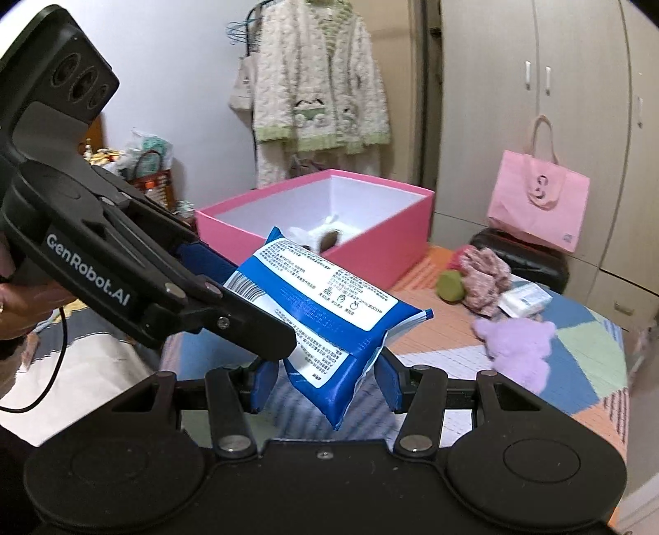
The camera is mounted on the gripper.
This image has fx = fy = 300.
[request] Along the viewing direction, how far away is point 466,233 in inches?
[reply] about 42.3 inches
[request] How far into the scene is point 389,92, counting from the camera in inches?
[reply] about 43.3 inches
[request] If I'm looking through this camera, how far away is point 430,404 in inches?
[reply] about 2.9 inches
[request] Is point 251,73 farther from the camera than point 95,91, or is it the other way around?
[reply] point 251,73
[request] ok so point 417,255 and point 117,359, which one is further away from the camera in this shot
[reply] point 117,359
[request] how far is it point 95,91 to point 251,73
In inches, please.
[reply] about 52.5 inches
